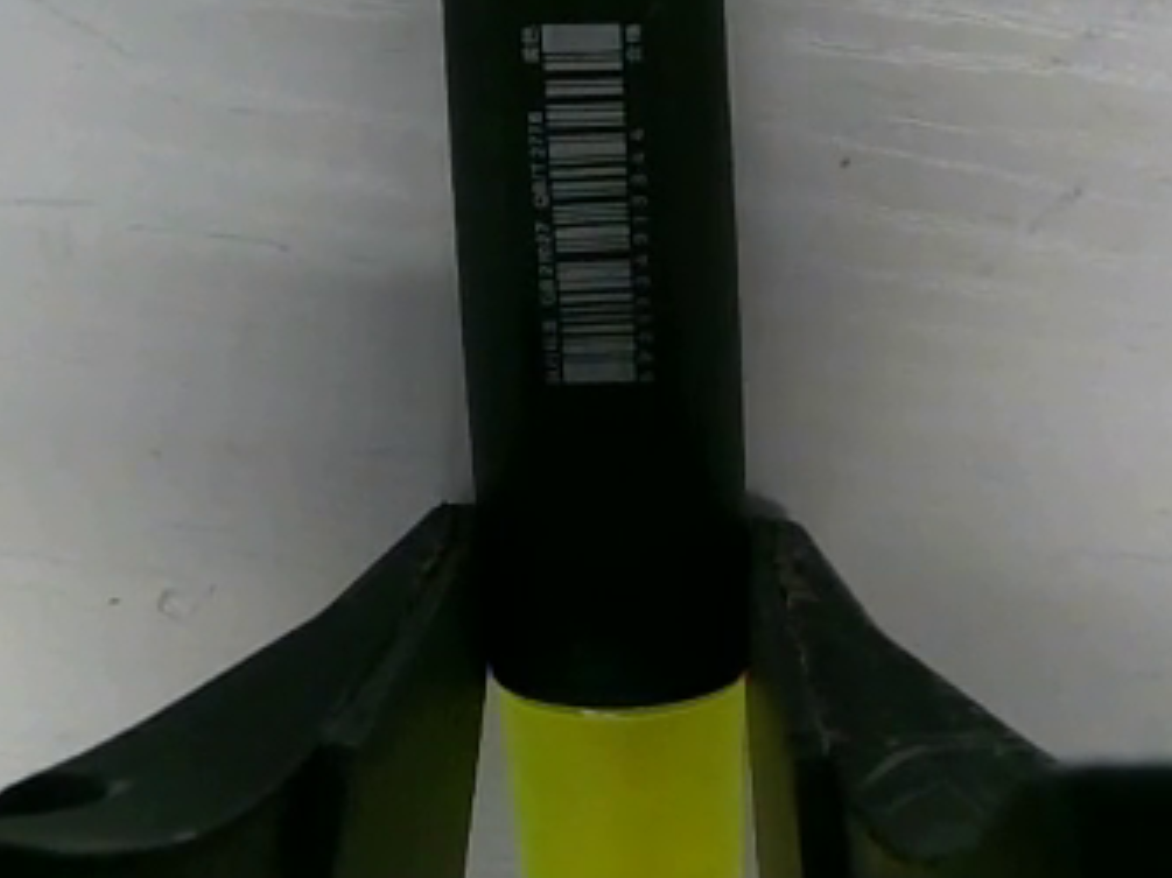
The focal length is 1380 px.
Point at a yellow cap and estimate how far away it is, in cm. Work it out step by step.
Pixel: (620, 795)
Edge pixels: (515, 808), (743, 801)
Span in the image = sqrt((743 - 515)^2 + (808 - 801)^2) = 228 px
Actual span: about 2.4 cm
Distance = focal length * actual span / span in the image = 1380 * 2.4 / 228 = 14.5 cm
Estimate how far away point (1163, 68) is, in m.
0.126
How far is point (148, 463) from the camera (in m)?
0.147
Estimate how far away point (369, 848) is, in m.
0.096
